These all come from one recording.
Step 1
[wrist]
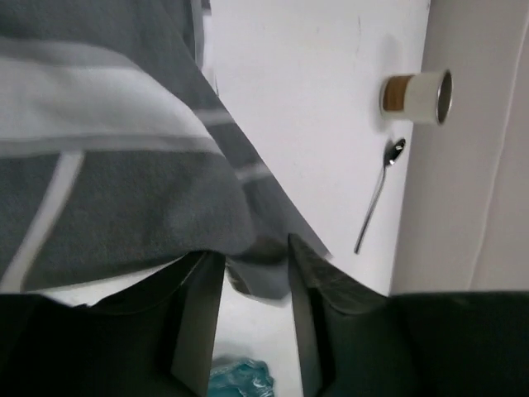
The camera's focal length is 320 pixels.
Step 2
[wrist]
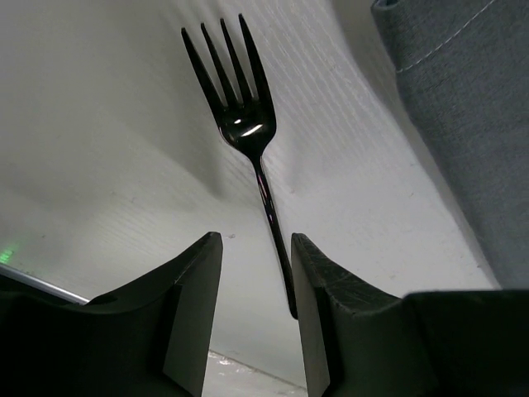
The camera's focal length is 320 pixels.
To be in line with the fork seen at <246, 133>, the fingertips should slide 0.2 cm to the left.
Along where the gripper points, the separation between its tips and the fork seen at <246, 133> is 2.1 cm.
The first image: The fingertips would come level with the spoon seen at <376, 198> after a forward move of 26.9 cm.
